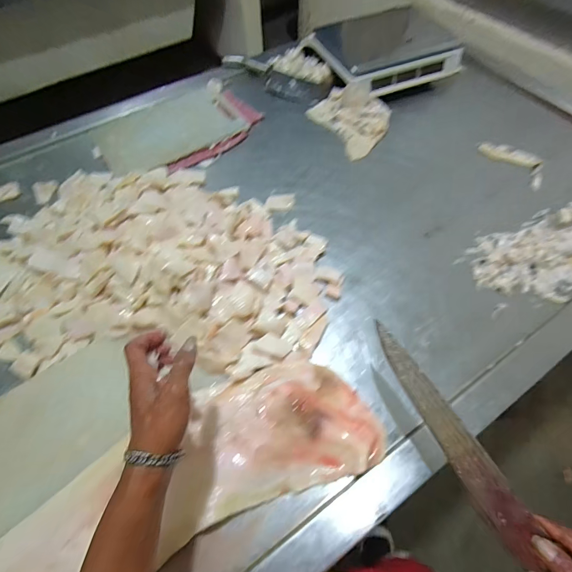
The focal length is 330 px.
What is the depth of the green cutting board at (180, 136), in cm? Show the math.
Endpoints: (109, 170), (243, 119)
Real size ~ 35.2 cm
Size in pixels = sqrt((243 - 109)**2 + (170 - 119)**2) = 143 px
Distance = focal length * real size / size in pixels = 330 * 35.2 / 143 = 81.2 cm
